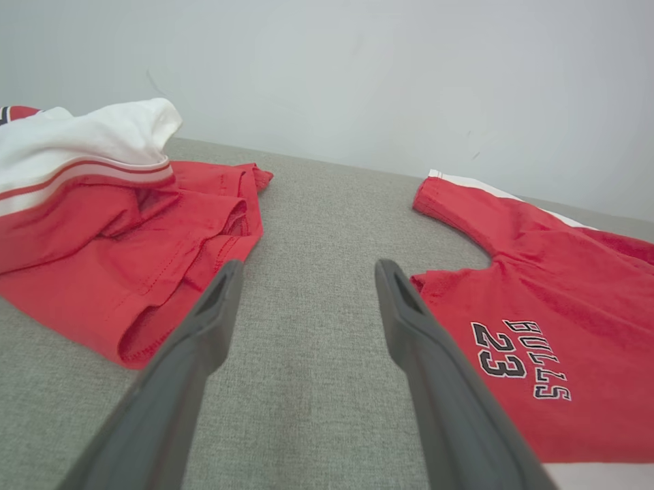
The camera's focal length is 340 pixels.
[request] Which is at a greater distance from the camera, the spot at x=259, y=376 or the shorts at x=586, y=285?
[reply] the shorts at x=586, y=285
